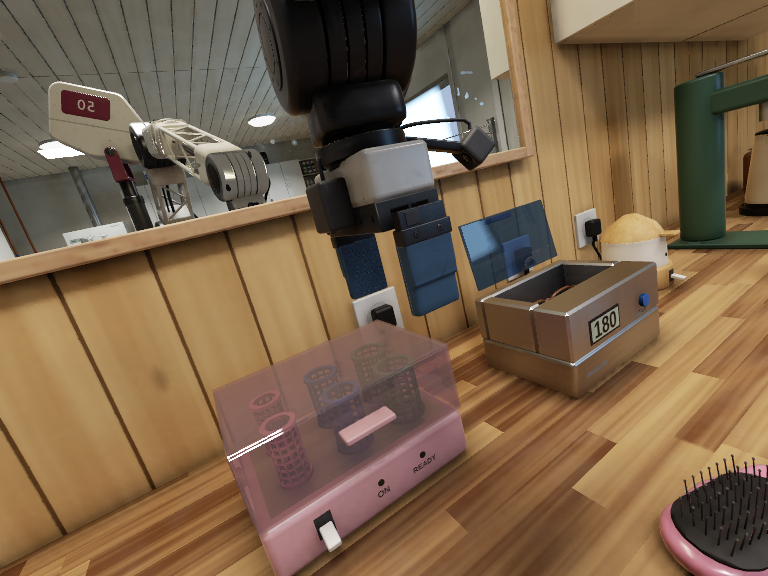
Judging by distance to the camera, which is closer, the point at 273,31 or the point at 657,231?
the point at 273,31

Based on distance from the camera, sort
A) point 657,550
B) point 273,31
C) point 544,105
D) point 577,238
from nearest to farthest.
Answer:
point 273,31, point 657,550, point 544,105, point 577,238

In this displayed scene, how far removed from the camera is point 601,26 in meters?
0.729

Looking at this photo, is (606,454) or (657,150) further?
(657,150)

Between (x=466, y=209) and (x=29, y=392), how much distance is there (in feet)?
2.255

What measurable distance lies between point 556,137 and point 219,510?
923 mm

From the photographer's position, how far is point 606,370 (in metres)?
0.451

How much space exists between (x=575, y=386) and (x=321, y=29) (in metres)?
0.439

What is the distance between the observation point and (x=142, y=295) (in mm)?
438

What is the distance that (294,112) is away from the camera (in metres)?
0.249

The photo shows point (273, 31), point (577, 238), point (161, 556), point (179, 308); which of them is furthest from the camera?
point (577, 238)

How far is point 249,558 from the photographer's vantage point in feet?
1.081

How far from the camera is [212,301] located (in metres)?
0.478

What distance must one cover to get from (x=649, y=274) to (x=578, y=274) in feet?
0.342

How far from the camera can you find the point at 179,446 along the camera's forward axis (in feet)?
1.555

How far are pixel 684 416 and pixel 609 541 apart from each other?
0.594 feet

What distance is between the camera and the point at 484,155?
291mm

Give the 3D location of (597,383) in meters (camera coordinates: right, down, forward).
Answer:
(0.271, 0.121, 0.445)

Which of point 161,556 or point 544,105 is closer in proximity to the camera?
point 161,556

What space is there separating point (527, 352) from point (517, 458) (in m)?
0.150

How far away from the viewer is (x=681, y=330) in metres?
0.520

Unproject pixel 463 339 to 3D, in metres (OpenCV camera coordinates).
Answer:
(0.152, 0.099, 0.671)

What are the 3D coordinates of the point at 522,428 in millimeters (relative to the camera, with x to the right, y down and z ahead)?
(160, 162, 406)
